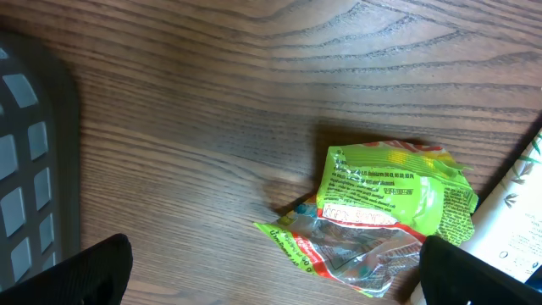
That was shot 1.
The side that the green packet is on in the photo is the right.
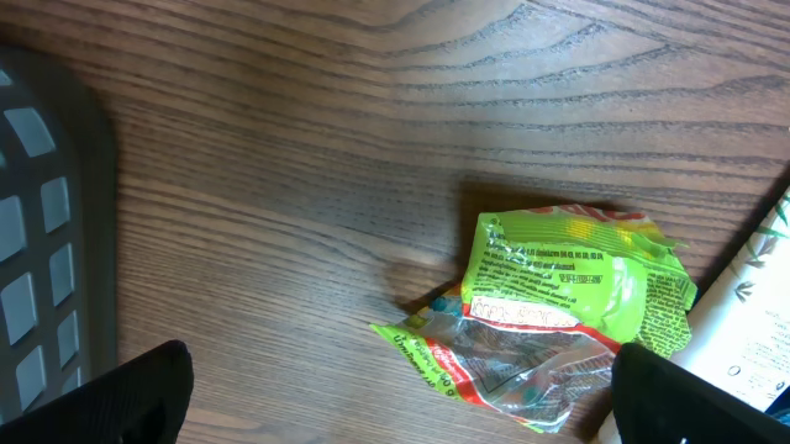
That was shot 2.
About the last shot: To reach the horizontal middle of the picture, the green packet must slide left.
